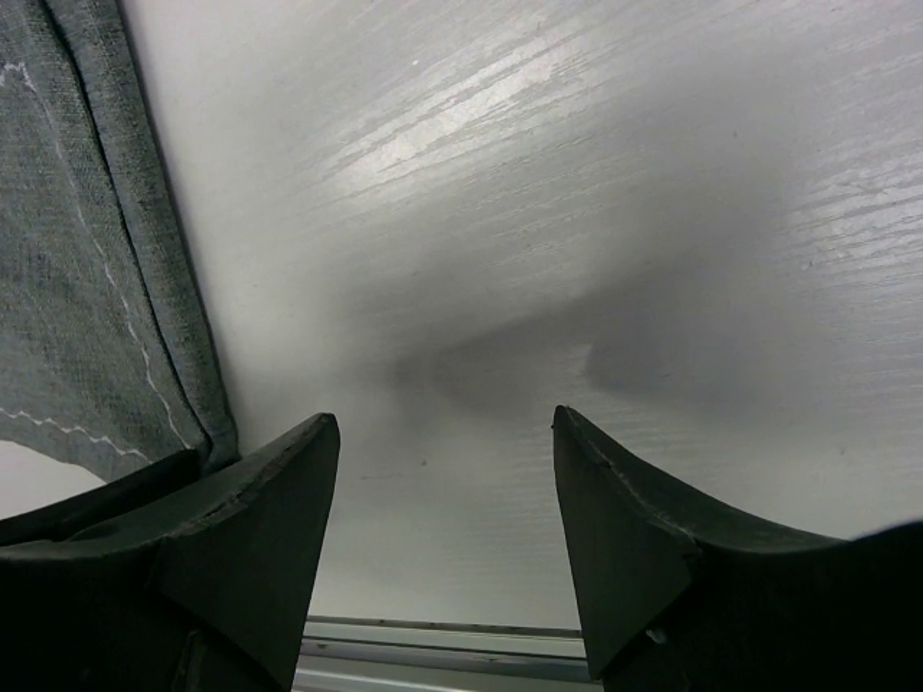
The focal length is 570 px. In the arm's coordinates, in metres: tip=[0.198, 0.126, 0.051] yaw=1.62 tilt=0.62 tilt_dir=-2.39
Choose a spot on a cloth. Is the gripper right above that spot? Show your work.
Cloth: at (110, 381)
Spot straight below the gripper: (489, 375)
Error right in the picture ~ -0.178 m
Error up in the picture ~ -0.032 m
Picture right, in the arm's axes = (cos(yaw), sin(yaw)) = (cos(1.62), sin(1.62)) = (-0.049, 0.999)
Picture up, in the arm's axes = (-sin(yaw), cos(yaw)) = (-0.999, -0.049)
Move = error right * picture right + error up * picture up = -0.178 * (-0.049, 0.999) + (-0.032) * (-0.999, -0.049) = (0.041, -0.176) m
Target = tip + move = (0.198, 0.126) + (0.041, -0.176) = (0.239, -0.050) m
Length of the move = sqrt(0.041**2 + (-0.176)**2) = 0.181 m
Lined up (within 0.02 m)? 0.181 >= 0.02, so no
